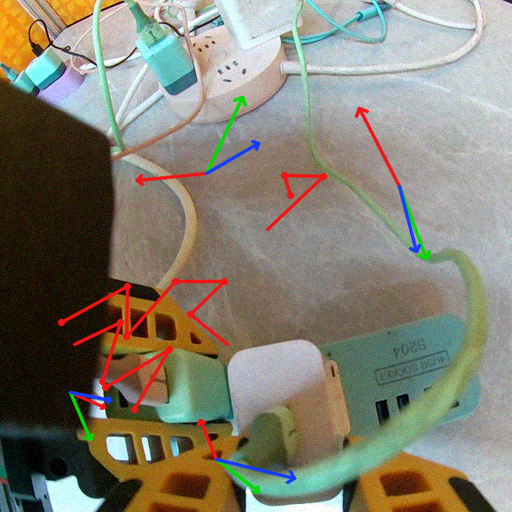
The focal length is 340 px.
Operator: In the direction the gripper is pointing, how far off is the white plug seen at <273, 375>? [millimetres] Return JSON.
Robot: {"result_mm": 10}
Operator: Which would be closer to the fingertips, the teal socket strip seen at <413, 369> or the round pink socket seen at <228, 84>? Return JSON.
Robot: {"result": "teal socket strip"}
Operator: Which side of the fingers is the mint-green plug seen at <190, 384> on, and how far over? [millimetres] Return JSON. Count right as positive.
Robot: {"right_mm": -33}
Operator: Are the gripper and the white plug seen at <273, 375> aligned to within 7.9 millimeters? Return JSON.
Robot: {"result": false}
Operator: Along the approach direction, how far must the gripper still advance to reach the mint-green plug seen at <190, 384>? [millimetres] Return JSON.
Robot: {"result_mm": 15}
